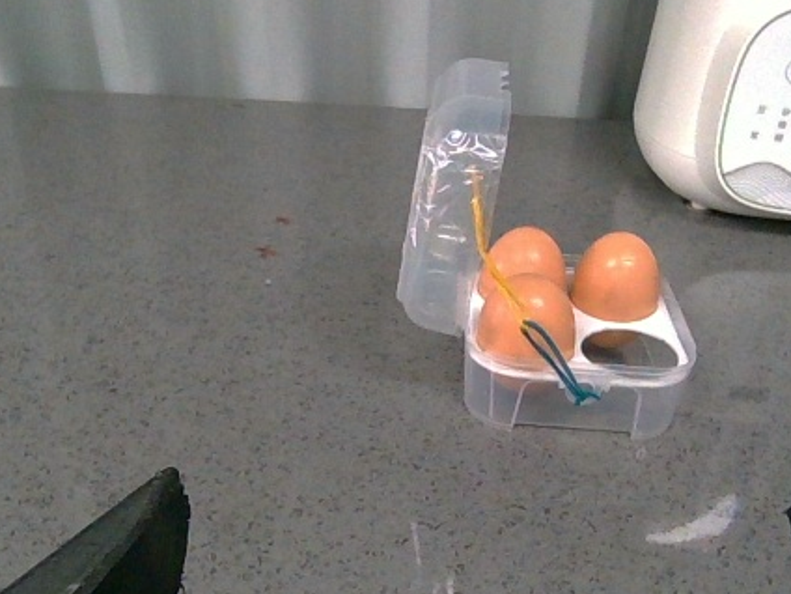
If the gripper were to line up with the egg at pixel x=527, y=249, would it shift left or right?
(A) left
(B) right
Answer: B
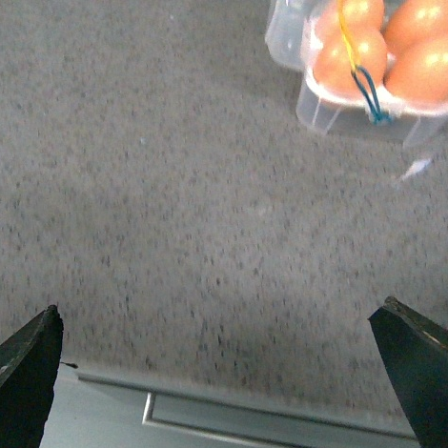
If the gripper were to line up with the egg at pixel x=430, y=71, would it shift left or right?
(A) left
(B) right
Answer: B
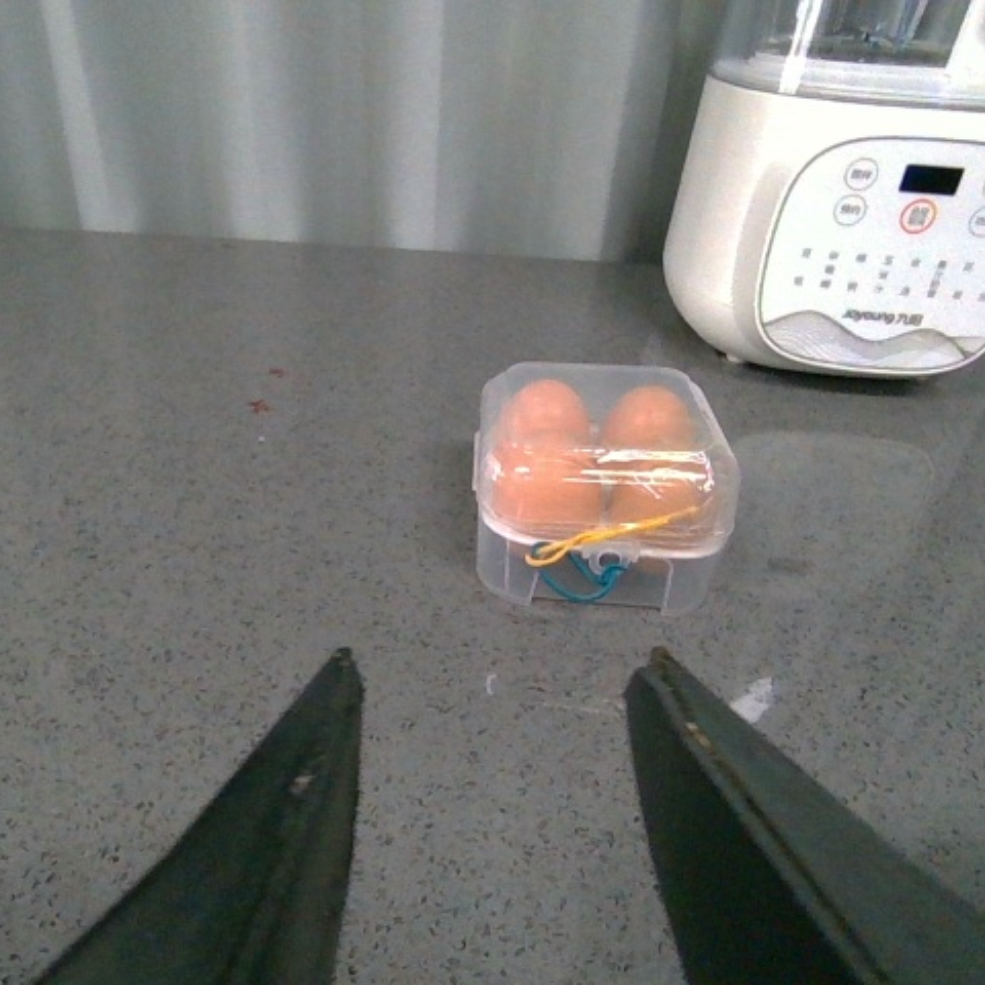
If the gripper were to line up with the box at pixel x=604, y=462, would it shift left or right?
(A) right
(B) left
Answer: A
